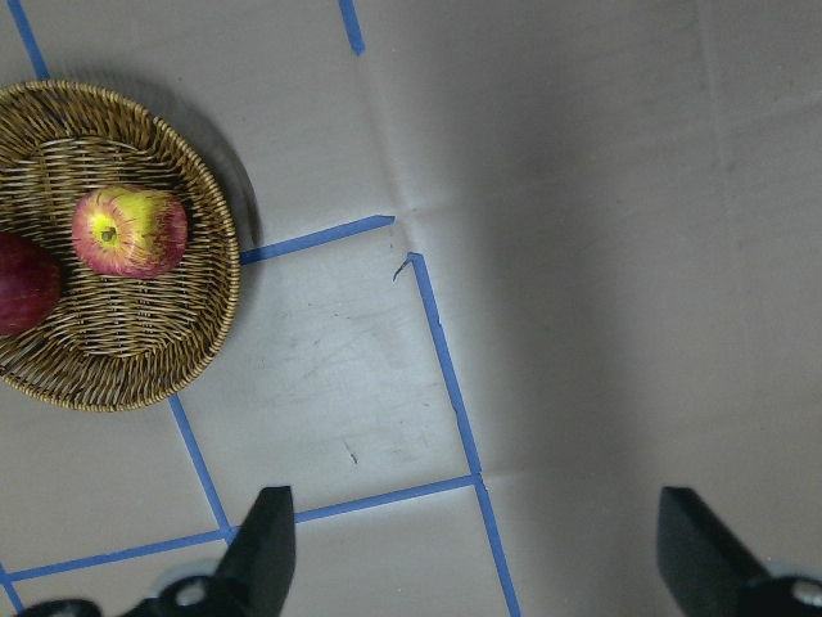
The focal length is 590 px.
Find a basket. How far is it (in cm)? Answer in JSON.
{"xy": [121, 343], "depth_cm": 49.5}
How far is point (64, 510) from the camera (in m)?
0.546
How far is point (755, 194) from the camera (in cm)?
44.5
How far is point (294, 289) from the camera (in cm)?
48.1
